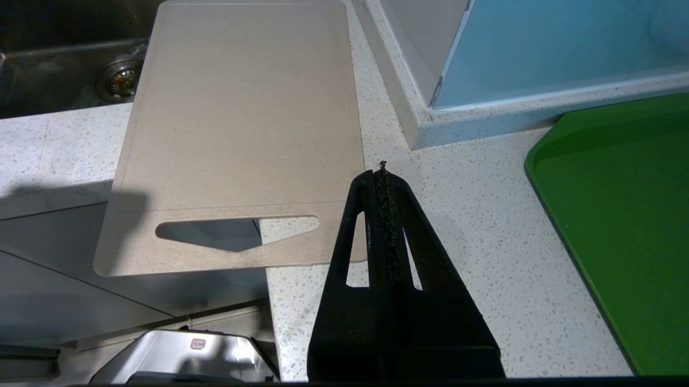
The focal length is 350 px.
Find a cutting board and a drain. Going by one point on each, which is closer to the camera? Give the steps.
Cutting board: pixel (243, 144), depth ≈ 37.4 cm
Drain: pixel (118, 78), depth ≈ 71.3 cm
Depths: 37.4 < 71.3
Closer: cutting board
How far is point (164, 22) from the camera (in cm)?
45.7
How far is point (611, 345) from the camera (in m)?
0.302
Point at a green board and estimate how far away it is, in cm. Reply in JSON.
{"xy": [609, 160], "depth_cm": 39.9}
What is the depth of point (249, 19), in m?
0.465
